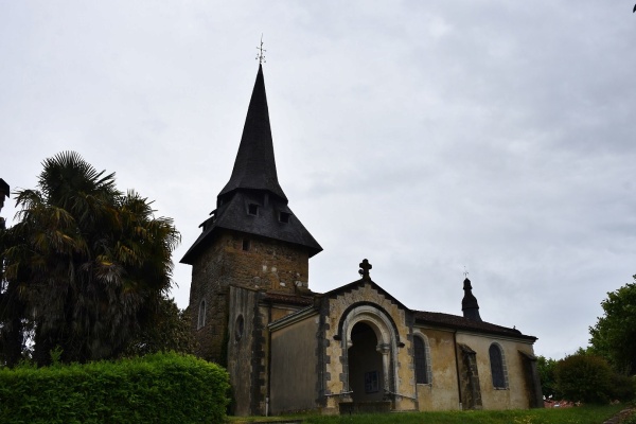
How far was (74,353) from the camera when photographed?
15.6 meters

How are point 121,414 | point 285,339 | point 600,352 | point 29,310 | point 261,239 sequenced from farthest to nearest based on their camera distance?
point 600,352 → point 261,239 → point 285,339 → point 29,310 → point 121,414

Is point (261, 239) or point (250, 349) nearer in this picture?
point (250, 349)

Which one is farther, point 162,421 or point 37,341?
point 37,341

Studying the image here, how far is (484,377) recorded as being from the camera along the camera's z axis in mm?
25922

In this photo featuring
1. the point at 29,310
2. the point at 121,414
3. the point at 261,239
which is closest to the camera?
the point at 121,414

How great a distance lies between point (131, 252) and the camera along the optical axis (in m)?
16.5

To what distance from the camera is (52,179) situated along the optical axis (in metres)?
17.3

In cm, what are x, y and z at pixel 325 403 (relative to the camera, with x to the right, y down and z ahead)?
(26, 633, 1778)

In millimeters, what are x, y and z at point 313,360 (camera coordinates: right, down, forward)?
(-168, 5260, 18969)

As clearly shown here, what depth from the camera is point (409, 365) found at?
2039 cm

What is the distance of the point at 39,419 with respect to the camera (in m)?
11.4

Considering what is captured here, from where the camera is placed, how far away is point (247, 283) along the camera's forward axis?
28.0 meters

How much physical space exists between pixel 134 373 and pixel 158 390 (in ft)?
2.38

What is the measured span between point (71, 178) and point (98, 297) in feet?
14.0

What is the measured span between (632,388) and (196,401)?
16658 millimetres

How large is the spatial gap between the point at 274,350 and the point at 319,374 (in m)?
4.41

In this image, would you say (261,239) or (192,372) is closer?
(192,372)

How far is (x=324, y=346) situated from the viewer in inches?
729

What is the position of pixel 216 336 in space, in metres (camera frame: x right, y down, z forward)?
(-4.95, 6.09, 26.28)

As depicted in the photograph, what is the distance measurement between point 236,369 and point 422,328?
8.60m

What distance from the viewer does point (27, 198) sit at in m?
16.3

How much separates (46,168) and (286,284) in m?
15.2
